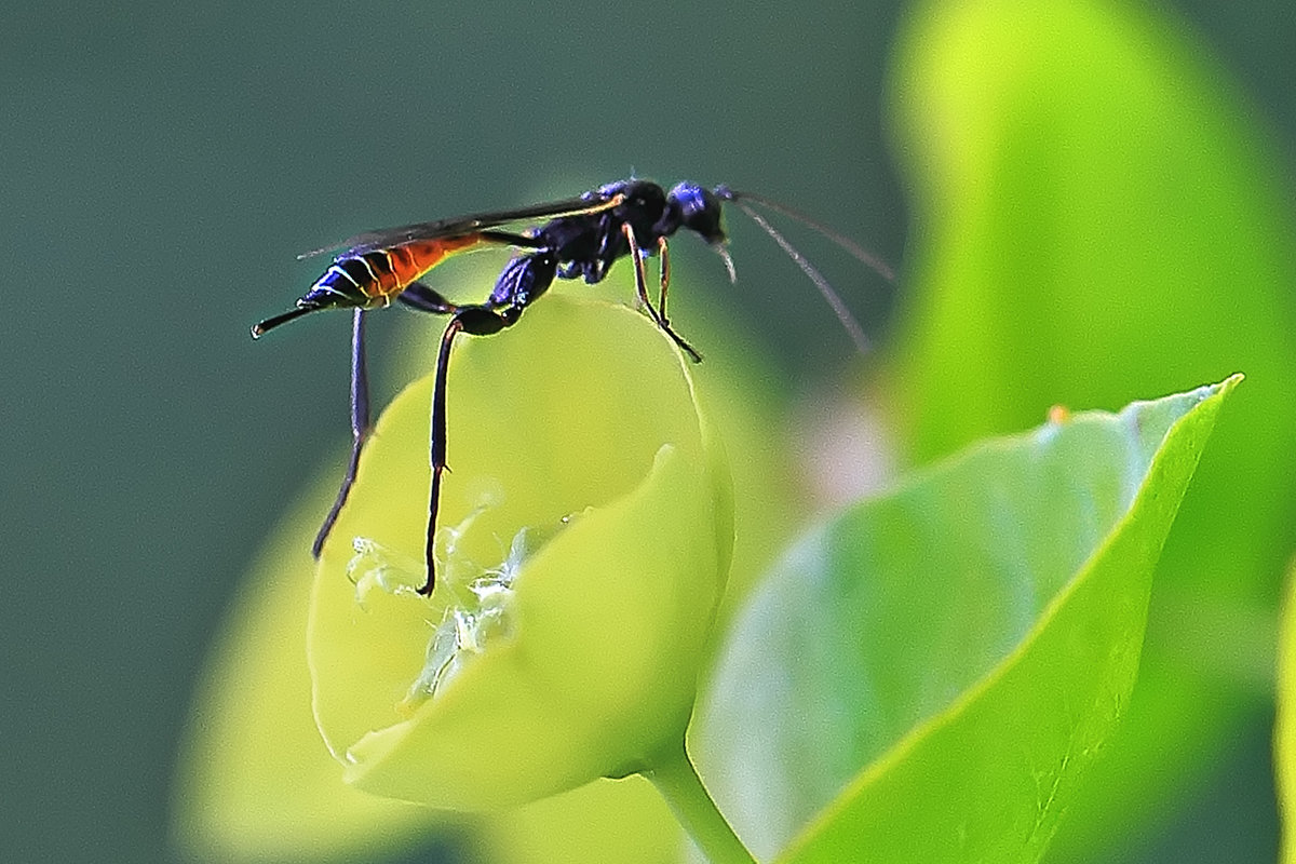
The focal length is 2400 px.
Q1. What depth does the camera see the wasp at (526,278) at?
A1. ~0.045m

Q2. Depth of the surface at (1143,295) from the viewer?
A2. ~0.055m

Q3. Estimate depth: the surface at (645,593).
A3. ~0.035m

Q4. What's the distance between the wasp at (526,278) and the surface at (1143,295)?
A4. ~0.017m

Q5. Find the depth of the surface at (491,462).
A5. ~0.040m

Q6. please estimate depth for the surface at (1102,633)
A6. ~0.035m

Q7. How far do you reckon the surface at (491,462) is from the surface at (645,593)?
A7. ~0.006m

